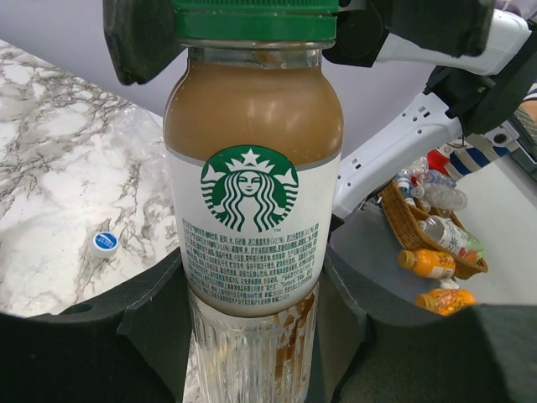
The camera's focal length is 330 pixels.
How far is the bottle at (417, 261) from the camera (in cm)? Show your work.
True size ≈ 14.2 cm
Endpoints: (397, 259), (455, 267)
Apparent size = √((455 - 397)² + (267 - 259)²) = 59 px
Distance = focal length · true size / apparent size = 330 · 14.2 / 59 = 79.4 cm
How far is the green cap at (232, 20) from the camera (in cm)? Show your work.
True size ≈ 3.7 cm
Endpoints: (175, 20), (335, 20)
Apparent size = 335 - 175 = 160 px
Distance = focal length · true size / apparent size = 330 · 3.7 / 160 = 7.6 cm
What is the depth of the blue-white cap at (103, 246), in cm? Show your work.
True size ≈ 3.3 cm
Endpoints: (100, 257), (109, 231)
Apparent size = √((109 - 100)² + (257 - 231)²) = 28 px
Distance = focal length · true size / apparent size = 330 · 3.3 / 28 = 38.9 cm
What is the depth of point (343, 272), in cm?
10.4
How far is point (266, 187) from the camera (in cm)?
8.1
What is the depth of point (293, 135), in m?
0.077
